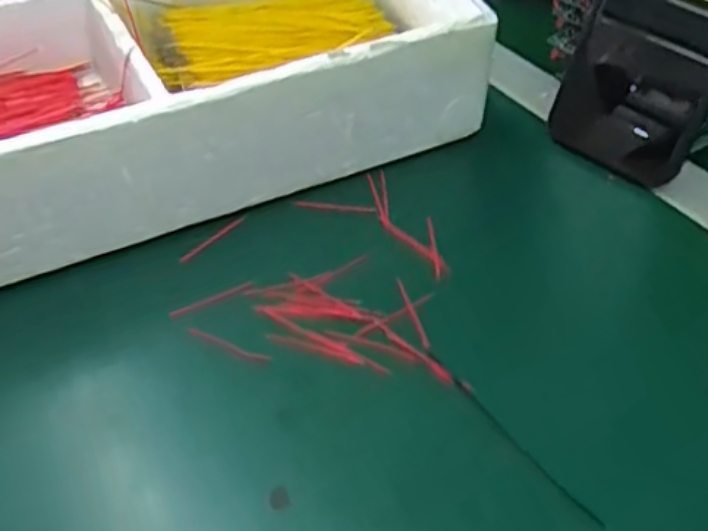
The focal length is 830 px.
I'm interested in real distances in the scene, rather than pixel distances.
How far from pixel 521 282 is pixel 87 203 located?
0.774ft

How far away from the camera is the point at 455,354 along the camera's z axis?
451 mm

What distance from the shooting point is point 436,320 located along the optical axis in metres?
0.458

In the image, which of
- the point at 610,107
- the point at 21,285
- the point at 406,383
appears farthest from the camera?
the point at 610,107

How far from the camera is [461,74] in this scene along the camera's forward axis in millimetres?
450

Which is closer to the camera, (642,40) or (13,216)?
(13,216)

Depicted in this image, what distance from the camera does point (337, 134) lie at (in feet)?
1.427

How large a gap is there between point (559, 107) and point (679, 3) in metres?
0.085

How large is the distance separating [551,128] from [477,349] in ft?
0.458

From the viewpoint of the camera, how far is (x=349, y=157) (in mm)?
454

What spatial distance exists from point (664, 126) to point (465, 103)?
0.353ft

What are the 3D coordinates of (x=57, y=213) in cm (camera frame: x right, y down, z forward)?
(-14.0, -2.5, 38.7)

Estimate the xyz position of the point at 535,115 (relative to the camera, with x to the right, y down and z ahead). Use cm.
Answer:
(11.0, -9.1, 49.9)

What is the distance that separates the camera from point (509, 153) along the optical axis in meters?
0.490

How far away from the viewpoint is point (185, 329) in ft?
1.254

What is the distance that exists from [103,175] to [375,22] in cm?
20.0

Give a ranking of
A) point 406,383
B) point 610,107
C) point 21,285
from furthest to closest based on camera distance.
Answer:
point 610,107
point 21,285
point 406,383

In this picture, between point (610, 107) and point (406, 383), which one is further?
point (610, 107)

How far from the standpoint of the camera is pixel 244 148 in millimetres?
413

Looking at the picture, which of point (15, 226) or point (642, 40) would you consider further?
point (642, 40)

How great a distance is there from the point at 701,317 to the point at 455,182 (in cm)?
14.9

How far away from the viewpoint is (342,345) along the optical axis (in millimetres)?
380

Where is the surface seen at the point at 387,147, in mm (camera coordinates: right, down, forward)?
(19, -67, 464)
